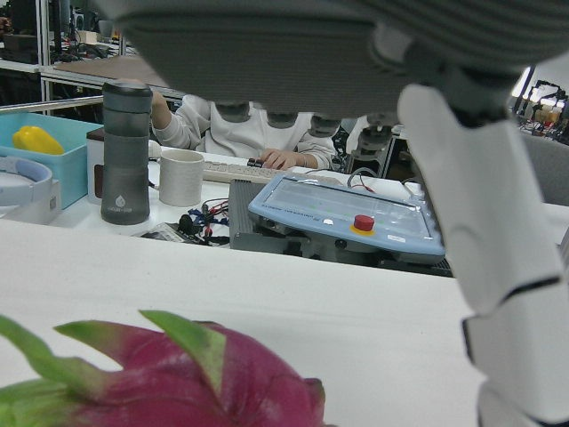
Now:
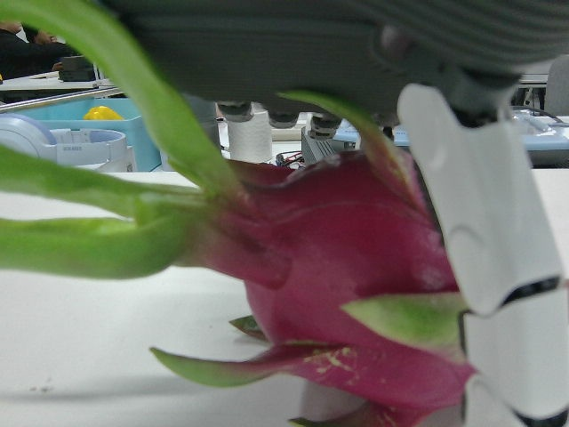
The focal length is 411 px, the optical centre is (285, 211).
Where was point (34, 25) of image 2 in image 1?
out of view
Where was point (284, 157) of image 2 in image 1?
[210, 206]
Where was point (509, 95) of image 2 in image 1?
on the gripper
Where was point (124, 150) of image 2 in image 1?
[49, 188]
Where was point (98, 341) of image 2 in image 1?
out of view
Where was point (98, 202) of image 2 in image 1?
out of view
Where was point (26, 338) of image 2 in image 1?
out of view
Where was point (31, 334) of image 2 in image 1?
out of view
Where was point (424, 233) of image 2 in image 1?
out of view
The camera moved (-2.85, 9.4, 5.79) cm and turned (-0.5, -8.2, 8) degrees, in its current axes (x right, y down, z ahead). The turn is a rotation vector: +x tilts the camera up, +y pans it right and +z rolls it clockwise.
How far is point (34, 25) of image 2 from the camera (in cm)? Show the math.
In image 1: out of view, so can't triangulate
Depth by eye ≈ 9.1 cm
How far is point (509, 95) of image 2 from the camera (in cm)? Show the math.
In image 1: it moves with the camera, so can't triangulate
Depth by eye ≈ 7.2 cm
